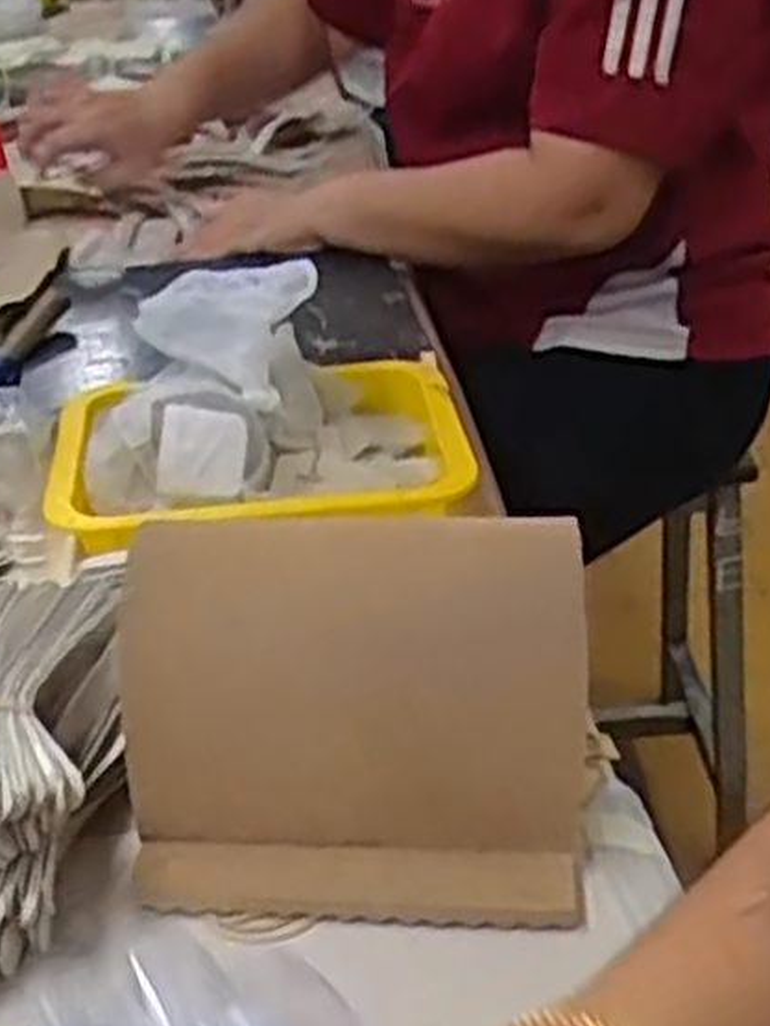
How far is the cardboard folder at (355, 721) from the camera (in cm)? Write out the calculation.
Edge pixels: (123, 721), (590, 721)
Actual size: about 19.7 cm
Size in the image = 590 - 123 = 467 px
Focal length: about 1320 px
Depth = focal length * actual size / size in the image = 1320 * 19.7 / 467 = 55.7 cm
